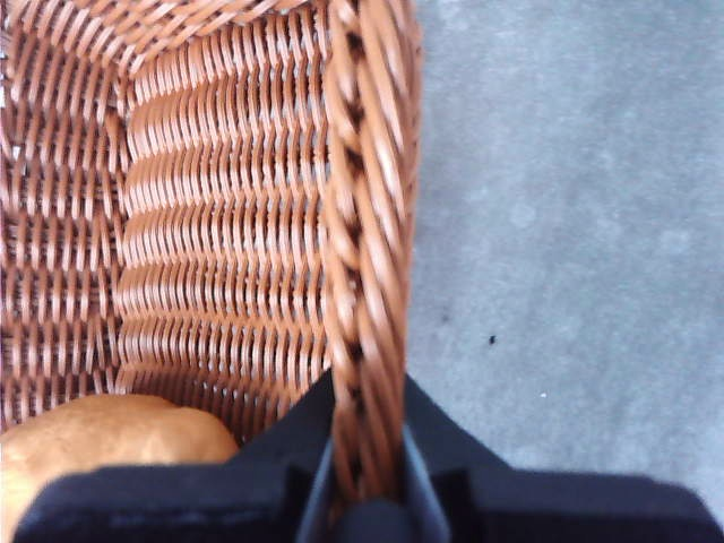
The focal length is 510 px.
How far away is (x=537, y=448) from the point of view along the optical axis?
217 mm

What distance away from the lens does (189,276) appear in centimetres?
20.4

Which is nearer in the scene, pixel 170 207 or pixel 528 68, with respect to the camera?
pixel 170 207

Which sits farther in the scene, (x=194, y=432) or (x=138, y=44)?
(x=138, y=44)

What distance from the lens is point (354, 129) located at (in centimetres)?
9.3

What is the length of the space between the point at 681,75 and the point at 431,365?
0.541ft

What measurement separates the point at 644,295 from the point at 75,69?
0.260 m

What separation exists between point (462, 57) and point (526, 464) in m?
0.197

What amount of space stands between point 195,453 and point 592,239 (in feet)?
0.575

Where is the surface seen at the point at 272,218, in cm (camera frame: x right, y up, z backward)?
(-3.5, 1.8, -18.1)

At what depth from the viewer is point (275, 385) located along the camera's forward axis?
176 millimetres

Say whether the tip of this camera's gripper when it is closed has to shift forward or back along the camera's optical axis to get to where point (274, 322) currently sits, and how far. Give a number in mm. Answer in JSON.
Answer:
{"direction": "forward", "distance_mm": 45}

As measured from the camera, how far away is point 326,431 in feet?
0.296

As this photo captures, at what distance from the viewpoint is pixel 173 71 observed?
0.699 feet

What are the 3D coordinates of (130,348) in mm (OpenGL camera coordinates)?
(-105, -35, -223)

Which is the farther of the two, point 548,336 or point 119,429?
point 548,336

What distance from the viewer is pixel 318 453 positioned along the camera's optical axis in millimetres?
83

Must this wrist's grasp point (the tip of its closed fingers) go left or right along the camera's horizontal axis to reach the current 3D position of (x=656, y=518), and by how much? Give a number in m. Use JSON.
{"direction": "right", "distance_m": 0.030}

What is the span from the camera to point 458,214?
0.814 feet

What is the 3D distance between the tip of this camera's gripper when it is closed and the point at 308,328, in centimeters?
4.4

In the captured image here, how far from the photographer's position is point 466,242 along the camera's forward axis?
9.61 inches

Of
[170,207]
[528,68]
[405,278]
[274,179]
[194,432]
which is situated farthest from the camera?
[528,68]

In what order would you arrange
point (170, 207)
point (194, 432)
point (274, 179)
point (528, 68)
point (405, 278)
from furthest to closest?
point (528, 68) > point (170, 207) > point (274, 179) > point (194, 432) > point (405, 278)

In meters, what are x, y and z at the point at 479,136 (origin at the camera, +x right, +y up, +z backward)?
(0.053, 0.065, -0.250)

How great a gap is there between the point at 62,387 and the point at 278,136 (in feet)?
0.468

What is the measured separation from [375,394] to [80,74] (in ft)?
0.699

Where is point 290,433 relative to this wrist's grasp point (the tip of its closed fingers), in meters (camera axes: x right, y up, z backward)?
(-0.014, -0.003, 0.045)
